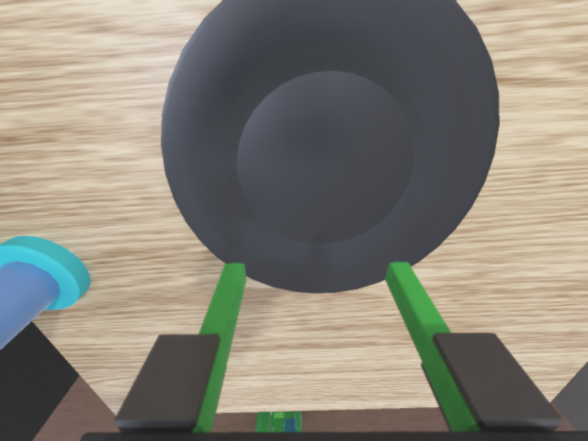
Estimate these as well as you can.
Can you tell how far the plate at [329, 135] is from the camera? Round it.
~20 cm
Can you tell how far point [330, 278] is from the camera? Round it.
~26 cm
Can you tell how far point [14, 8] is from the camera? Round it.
~16 cm
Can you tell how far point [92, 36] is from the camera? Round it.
~17 cm
